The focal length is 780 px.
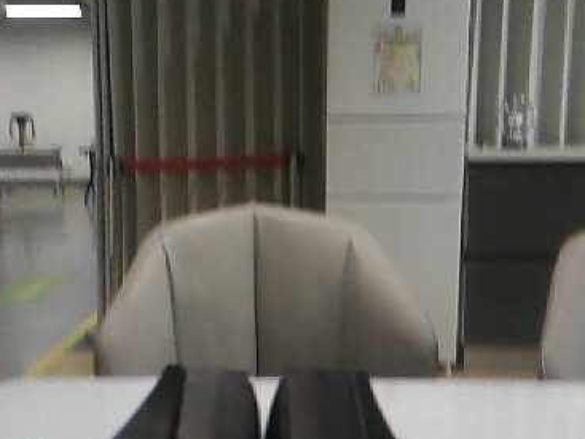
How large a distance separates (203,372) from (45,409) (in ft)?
2.548

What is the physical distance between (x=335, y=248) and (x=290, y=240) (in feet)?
0.234

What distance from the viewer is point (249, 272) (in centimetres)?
120.8

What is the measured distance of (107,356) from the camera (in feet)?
3.431

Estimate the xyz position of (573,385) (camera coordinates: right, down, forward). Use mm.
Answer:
(316, 187, 891)

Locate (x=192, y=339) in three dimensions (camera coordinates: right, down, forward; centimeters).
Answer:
(-14.9, 17.8, 115.2)

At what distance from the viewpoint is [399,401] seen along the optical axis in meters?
0.839

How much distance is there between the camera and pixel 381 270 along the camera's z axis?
1.164 m

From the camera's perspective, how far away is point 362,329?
1139 mm

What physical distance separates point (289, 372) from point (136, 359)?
99.6cm

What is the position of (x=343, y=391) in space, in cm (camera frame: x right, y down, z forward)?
(0.7, 2.3, 10.5)

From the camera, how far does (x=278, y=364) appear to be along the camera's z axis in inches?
46.43

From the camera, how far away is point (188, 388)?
10.3 cm

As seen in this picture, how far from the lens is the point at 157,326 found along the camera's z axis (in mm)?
1111

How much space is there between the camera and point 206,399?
10.0 cm
